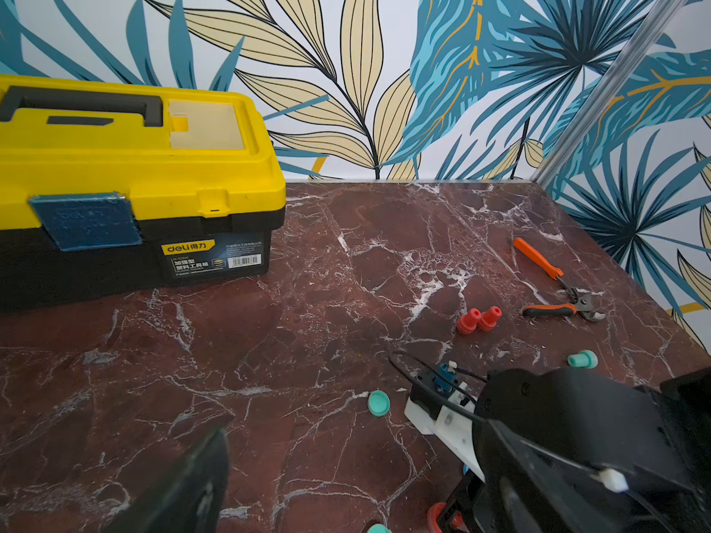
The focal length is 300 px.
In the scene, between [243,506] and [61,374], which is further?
[61,374]

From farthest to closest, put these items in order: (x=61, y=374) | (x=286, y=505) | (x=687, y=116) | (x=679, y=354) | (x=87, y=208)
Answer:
(x=687, y=116) > (x=679, y=354) > (x=61, y=374) > (x=286, y=505) > (x=87, y=208)

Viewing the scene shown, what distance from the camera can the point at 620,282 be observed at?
0.652m

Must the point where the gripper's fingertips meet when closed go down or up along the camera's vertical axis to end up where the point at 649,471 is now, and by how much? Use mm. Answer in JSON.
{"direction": "down", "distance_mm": 28}

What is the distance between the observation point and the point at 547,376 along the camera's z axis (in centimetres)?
15.3

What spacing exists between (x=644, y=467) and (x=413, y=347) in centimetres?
30.9

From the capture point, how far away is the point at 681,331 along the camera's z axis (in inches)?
23.41

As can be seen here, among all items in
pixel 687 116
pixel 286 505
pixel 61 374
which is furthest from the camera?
pixel 687 116

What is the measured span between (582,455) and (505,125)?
2.530 feet

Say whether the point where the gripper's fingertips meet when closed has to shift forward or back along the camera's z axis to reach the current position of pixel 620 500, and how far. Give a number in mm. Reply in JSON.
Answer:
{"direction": "forward", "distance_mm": 40}

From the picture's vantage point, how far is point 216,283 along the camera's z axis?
1.355 feet

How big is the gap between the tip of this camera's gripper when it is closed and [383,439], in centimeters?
28.3

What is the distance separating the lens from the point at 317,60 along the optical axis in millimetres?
490

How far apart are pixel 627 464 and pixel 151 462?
0.357 m

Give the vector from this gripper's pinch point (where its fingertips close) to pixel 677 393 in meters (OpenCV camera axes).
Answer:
(0.180, 0.017, 0.072)

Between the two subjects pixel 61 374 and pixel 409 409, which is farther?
pixel 61 374

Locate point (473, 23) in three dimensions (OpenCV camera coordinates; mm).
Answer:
(212, -408, 532)

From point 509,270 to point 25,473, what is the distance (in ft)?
2.264

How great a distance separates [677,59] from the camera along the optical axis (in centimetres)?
61.9

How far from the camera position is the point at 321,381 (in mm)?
366

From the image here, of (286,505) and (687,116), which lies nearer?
(286,505)

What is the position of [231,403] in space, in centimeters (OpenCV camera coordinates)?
(-13.6, 14.1, 32.8)

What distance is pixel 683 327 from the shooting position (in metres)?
0.651

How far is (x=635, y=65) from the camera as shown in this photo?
67.9cm

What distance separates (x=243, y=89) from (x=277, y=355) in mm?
398

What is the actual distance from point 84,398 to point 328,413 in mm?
248

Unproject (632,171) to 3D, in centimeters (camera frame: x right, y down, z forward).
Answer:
(65.7, -21.2, 70.7)
